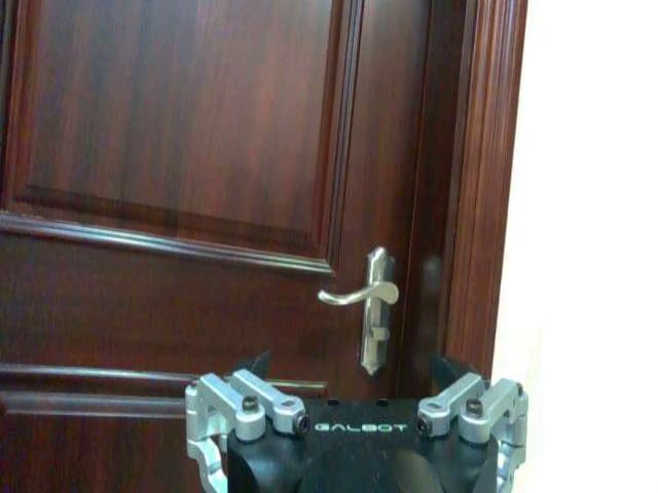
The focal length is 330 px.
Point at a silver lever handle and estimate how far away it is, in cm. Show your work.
Position in the image: (382, 290)
Edges: (318, 294), (398, 292)
Size in pixels = √((398 - 318)² + (294 - 292)²) = 80 px
Real size ≈ 11.9 cm
Depth = focal length · real size / size in pixels = 330 · 11.9 / 80 = 49.1 cm
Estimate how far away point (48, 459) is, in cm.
43.6
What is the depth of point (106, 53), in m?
0.433
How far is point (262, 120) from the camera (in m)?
0.485
